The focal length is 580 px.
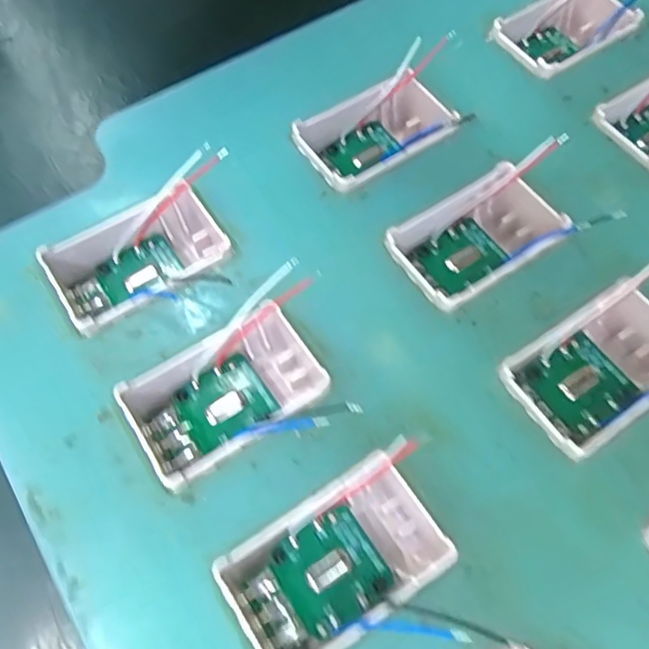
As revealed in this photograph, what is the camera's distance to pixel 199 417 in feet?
0.337

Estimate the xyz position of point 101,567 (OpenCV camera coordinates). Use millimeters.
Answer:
(-32, 35, 85)

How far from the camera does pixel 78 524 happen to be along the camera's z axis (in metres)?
0.087

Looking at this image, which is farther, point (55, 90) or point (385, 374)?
point (55, 90)

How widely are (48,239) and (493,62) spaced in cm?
10.3

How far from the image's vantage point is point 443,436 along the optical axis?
93 mm

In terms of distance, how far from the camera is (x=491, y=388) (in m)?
0.098

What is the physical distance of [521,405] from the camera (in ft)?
0.319

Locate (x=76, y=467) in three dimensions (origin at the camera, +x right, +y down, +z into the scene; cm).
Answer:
(-3.9, 2.2, 9.1)

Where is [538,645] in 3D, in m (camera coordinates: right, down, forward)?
(0.030, 0.044, 0.080)

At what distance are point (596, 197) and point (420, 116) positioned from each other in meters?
0.042

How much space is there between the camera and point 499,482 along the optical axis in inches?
3.56

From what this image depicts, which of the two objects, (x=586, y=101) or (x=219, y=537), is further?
(x=586, y=101)

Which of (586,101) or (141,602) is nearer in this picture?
(141,602)

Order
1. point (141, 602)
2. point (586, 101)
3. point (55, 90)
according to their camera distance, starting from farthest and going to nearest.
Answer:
point (55, 90), point (586, 101), point (141, 602)

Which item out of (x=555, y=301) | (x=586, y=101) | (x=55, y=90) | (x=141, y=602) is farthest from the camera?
(x=55, y=90)

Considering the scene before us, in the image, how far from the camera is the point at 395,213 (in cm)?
11.3

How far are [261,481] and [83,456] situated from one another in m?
0.029

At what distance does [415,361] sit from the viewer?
0.100 meters

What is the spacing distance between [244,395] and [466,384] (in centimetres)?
3.9

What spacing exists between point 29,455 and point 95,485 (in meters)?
0.012

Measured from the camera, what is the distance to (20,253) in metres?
0.107
